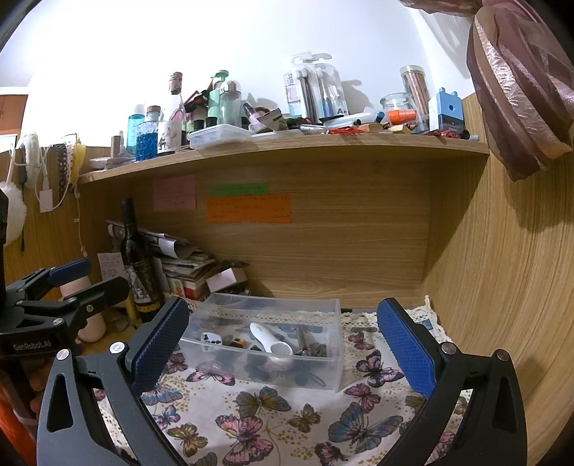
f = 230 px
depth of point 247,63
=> 44.4 centimetres
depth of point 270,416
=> 22.6 centimetres
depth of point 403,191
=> 43.4 centimetres
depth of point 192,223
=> 54.3 centimetres
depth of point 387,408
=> 21.6 centimetres
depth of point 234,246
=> 53.6 centimetres
